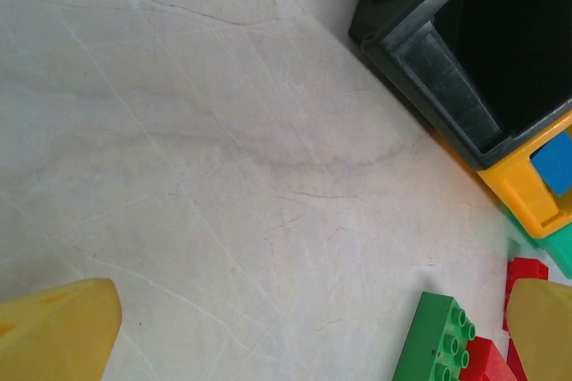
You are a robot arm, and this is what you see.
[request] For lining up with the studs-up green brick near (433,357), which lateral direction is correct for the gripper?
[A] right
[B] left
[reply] [A] right
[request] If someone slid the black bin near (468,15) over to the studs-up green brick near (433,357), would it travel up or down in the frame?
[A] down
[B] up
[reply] [A] down
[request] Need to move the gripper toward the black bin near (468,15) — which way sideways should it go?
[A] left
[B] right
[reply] [B] right
